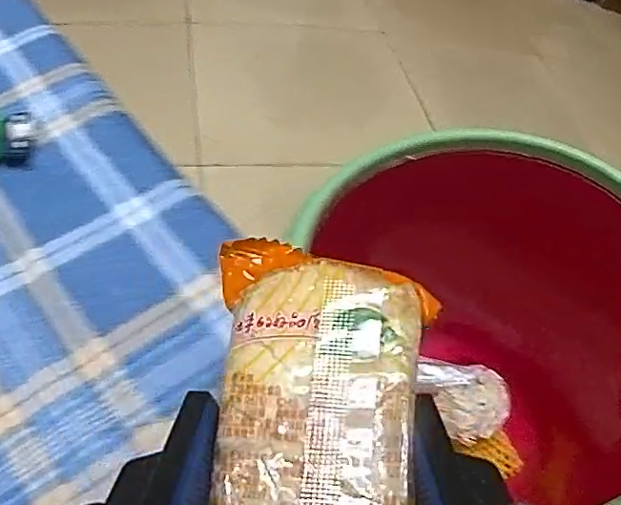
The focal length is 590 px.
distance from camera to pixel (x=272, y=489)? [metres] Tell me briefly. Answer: 0.100 metres from the camera.
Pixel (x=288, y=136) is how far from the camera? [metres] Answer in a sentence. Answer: I'd say 1.128 metres.
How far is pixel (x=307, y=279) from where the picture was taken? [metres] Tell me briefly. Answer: 0.122 metres from the camera.
